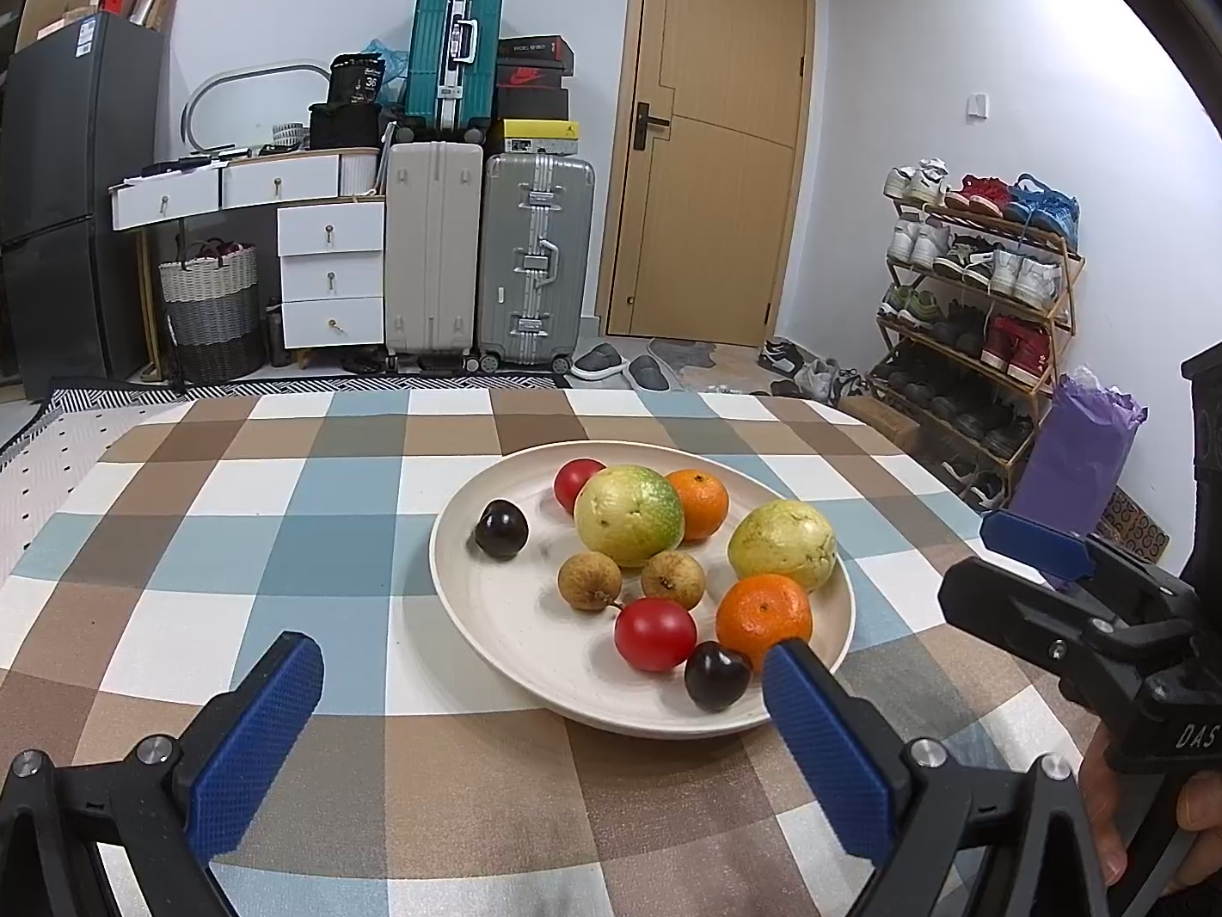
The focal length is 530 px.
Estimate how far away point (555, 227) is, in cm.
151.7
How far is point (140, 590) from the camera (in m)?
0.202
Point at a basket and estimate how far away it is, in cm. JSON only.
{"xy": [210, 292], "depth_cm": 136.8}
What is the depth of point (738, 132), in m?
1.830
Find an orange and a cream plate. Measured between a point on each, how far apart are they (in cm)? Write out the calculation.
Orange: pixel (702, 494), depth ~ 26.0 cm
Cream plate: pixel (511, 611), depth ~ 22.3 cm
Offset in the image plane ~ 10.7 cm
Depth offset = 26.0 - 22.3 = 3.7 cm
Distance = sqrt(offset in the image plane**2 + depth offset**2) = sqrt(10.7**2 + 3.7**2) = 11.3 cm
